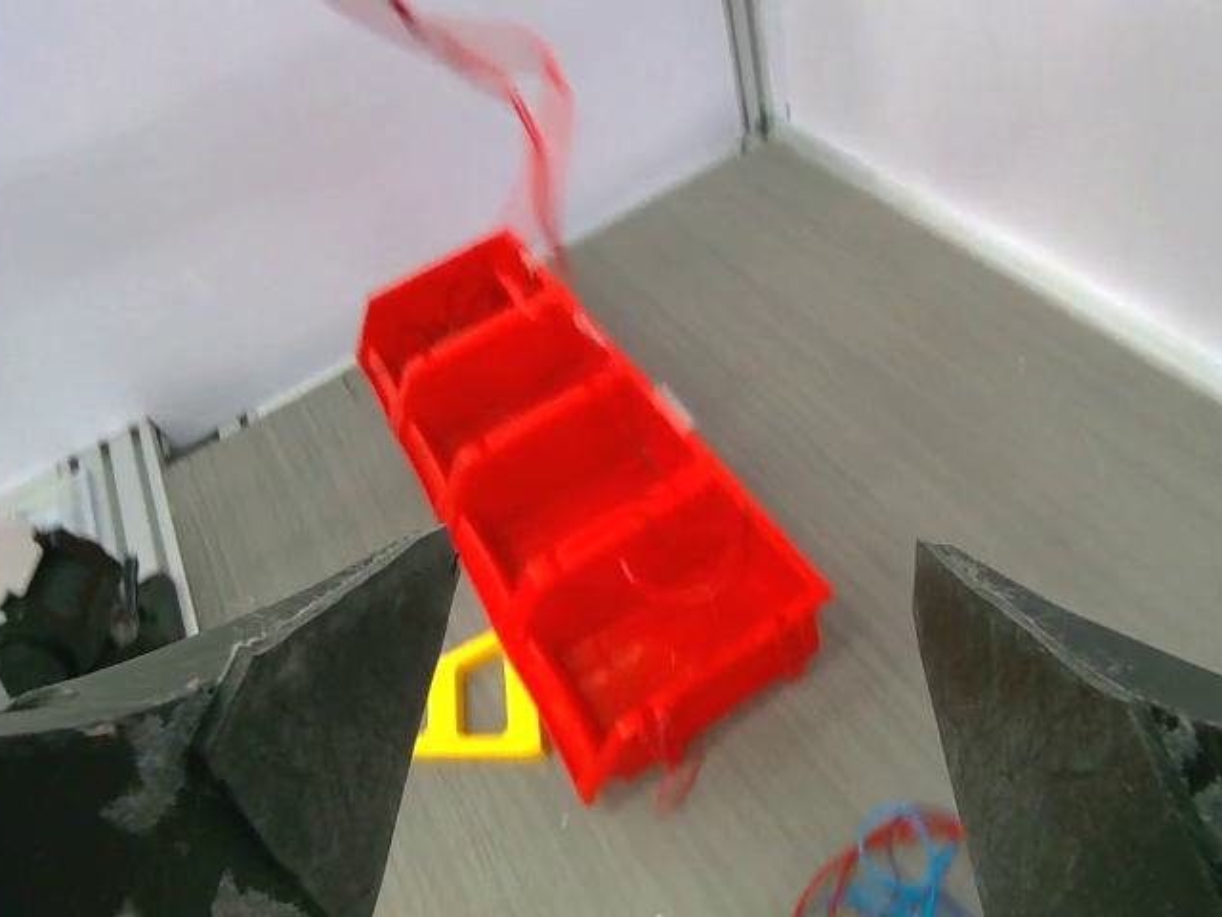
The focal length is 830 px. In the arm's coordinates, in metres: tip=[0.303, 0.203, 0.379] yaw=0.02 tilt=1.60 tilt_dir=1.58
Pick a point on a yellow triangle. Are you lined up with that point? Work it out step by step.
Yellow triangle: at (445, 740)
Spot straight below the gripper: below the image
Offset right in the image: about -0.217 m
Offset up in the image: about 0.122 m
Image right, in the arm's axes = (cos(yaw), sin(yaw)) = (cos(0.02), sin(0.02)) = (1.000, 0.020)
Image up, in the arm's axes = (-sin(yaw), cos(yaw)) = (-0.020, 1.000)
Move = offset right * image right + offset up * image up = -0.217 * (1.000, 0.020) + 0.122 * (-0.020, 1.000) = (-0.219, 0.118) m
Target = tip + move = (0.303, 0.203) + (-0.219, 0.118) = (0.084, 0.321) m
Distance to move = sqrt((-0.219)^2 + 0.118^2) = 0.249 m
Lined up (within 0.02 m)? 0.249 >= 0.02, so no
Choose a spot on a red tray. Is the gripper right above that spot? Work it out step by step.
Red tray: at (653, 593)
Spot straight below the gripper: below the image
Offset right in the image: about -0.086 m
Offset up in the image: about 0.219 m
Image right, in the arm's axes = (cos(yaw), sin(yaw)) = (cos(0.02), sin(0.02)) = (1.000, 0.020)
Image up, in the arm's axes = (-sin(yaw), cos(yaw)) = (-0.020, 1.000)
Move = offset right * image right + offset up * image up = -0.086 * (1.000, 0.020) + 0.219 * (-0.020, 1.000) = (-0.090, 0.217) m
Target = tip + move = (0.303, 0.203) + (-0.090, 0.217) = (0.213, 0.420) m
Distance to move = sqrt((-0.090)^2 + 0.217^2) = 0.235 m
Lined up (within 0.02 m)? 0.235 >= 0.02, so no
